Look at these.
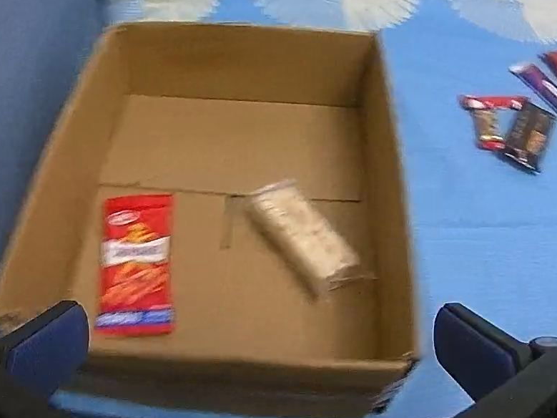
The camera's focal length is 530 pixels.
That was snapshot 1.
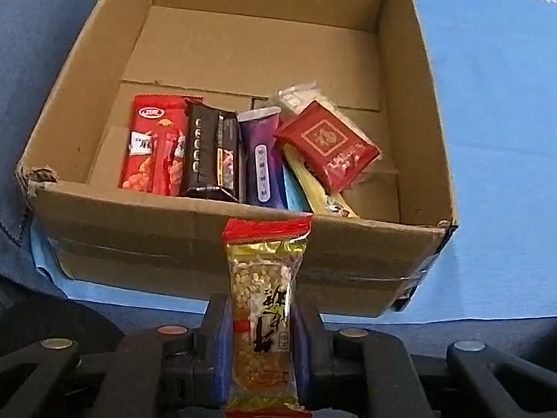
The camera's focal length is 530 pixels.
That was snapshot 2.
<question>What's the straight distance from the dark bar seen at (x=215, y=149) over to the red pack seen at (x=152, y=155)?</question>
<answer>5.4 cm.</answer>
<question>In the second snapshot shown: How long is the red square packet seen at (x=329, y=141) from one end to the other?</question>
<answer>7.5 cm.</answer>
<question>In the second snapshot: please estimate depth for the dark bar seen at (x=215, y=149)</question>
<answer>44.2 cm.</answer>
